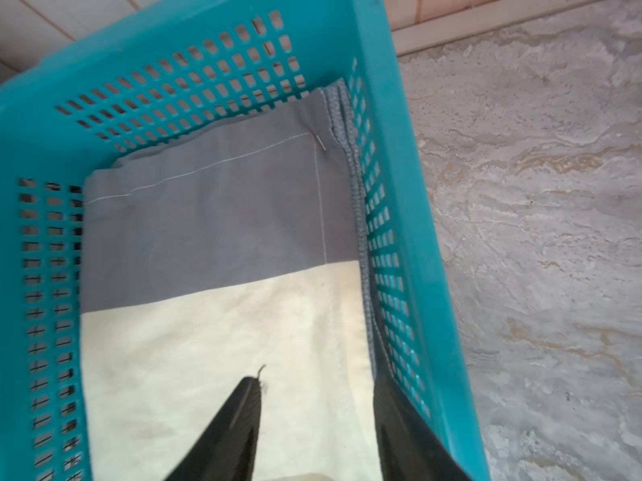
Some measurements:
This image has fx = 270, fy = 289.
What's the depth of the point at (106, 423) in this frame? In cm, please.
18.6

Estimate depth: the point at (518, 203). In cm, please.
18.5

The point at (492, 453) is how far from the point at (326, 108)? In cm, please.
24.2

Looking at this photo, what's the depth of the point at (326, 108)? In cm, please.
16.8

Depth to the point at (492, 453), please. In cm, please.
18.4

Report the depth value at the point at (123, 83). In cm, please.
16.6

